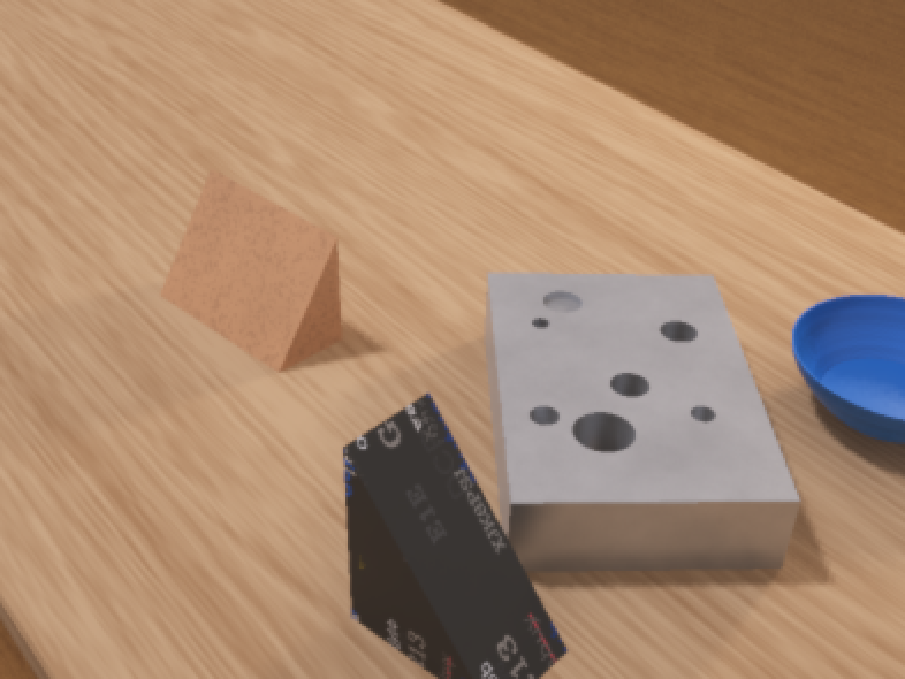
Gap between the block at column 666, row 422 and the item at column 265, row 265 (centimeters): 9 cm
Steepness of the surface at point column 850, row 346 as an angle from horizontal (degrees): 45°
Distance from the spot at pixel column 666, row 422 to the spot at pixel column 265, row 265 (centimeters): 28 cm
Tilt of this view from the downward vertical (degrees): 56°
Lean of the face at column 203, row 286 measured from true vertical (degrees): 35°
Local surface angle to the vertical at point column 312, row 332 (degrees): 1°
